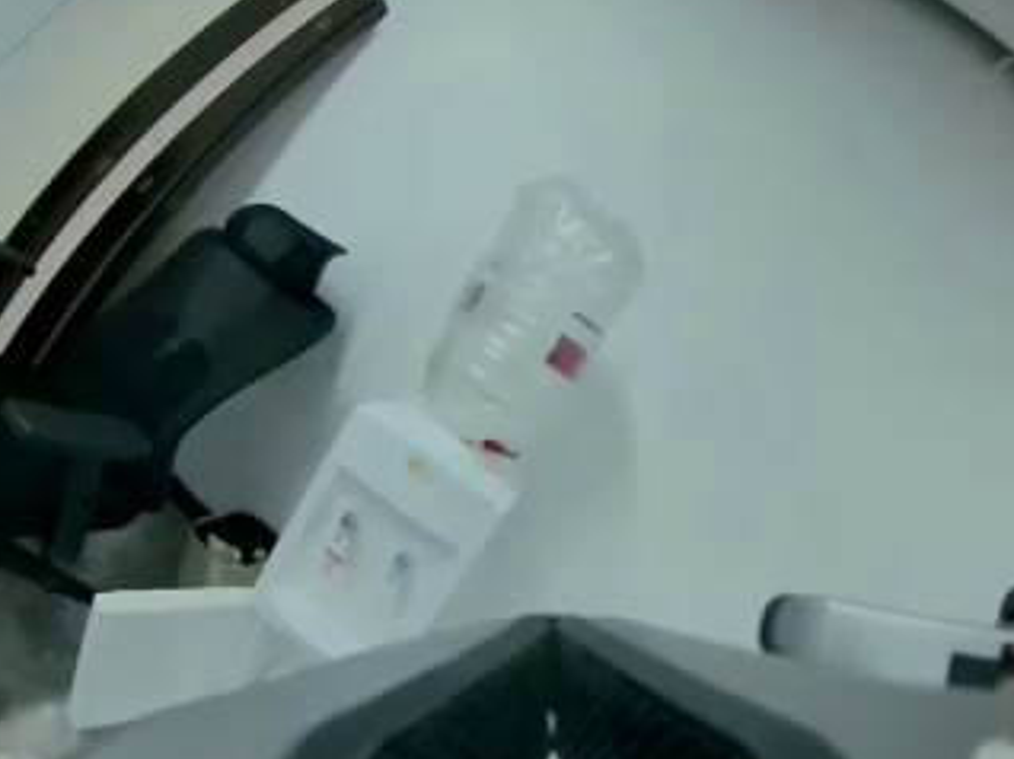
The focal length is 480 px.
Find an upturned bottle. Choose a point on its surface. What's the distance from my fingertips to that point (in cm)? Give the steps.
Where the fingertips would meet: at (558, 603), depth: about 11.0 cm
Upturned bottle: at (537, 307), depth: about 74.8 cm
Ahead = object depth - fingertip depth = 74.8 - 11.0 = 63.8 cm
Right of the fingertips: about 1.0 cm
Down from the fingertips: about -17.4 cm
Total distance = sqrt(ahead^2 + right^2 + down^2) = sqrt(63.8^2 + 1.0^2 + (-17.4)^2) = 66.1 cm
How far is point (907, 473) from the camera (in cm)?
103.1
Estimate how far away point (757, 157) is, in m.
1.10
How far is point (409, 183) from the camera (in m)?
1.20
